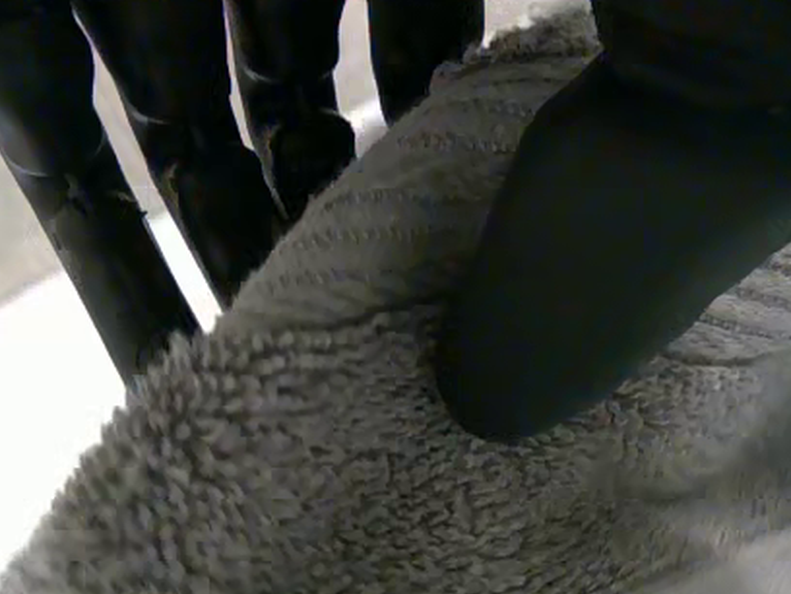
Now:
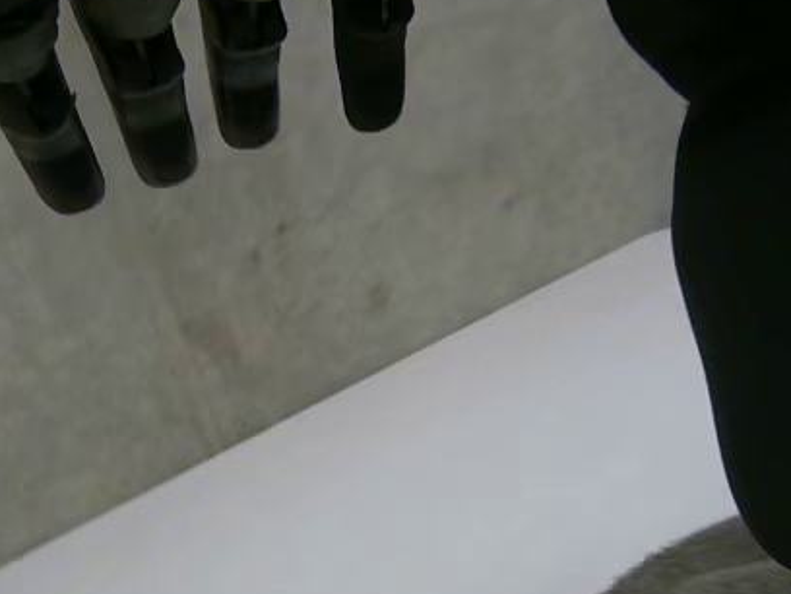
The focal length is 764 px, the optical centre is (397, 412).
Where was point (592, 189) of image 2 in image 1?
out of view
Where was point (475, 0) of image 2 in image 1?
out of view
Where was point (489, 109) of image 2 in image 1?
out of view
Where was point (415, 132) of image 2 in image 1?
out of view
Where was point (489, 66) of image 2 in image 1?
out of view
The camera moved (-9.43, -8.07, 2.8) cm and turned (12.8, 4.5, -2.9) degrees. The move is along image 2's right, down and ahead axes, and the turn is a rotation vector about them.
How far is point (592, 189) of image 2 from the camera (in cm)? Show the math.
Match in image 1: out of view, so can't triangulate
Depth by eye ≈ 92.6 cm
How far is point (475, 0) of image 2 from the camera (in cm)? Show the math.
Match in image 1: out of view, so can't triangulate
Depth by eye ≈ 79.3 cm
